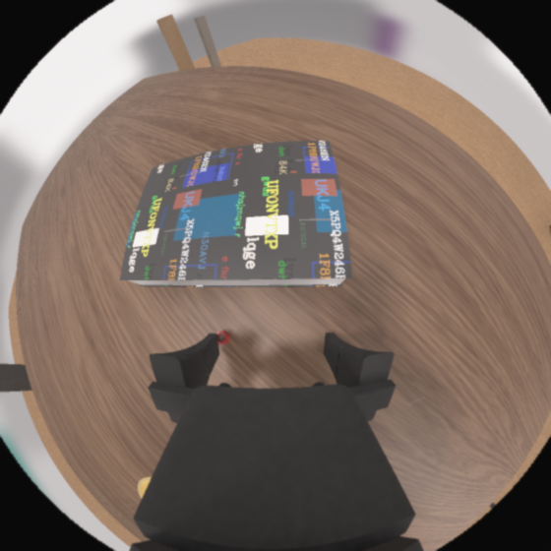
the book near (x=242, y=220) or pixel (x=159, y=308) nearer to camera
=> the book near (x=242, y=220)
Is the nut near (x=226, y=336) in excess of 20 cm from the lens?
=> no
